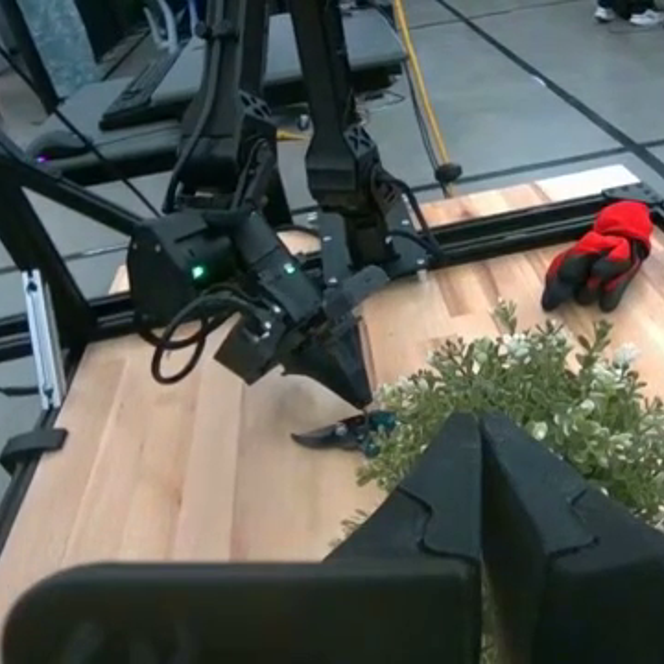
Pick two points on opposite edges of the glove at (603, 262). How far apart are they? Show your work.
Real size ≈ 7.3 cm
Opposite edges: (575, 245), (631, 280)
Apparent size = √((631 − 575)² + (280 − 245)²) = 66 px
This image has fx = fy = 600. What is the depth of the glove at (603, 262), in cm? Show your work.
Depth = focal length × real size / apparent size = 600 × 7.3 / 66 = 66.4 cm
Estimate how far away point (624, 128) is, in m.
3.205
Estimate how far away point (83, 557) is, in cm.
48.0
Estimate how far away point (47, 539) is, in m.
0.500
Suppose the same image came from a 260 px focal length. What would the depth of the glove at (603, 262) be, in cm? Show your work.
Depth = focal length × real size / apparent size = 260 × 7.3 / 66 = 28.8 cm
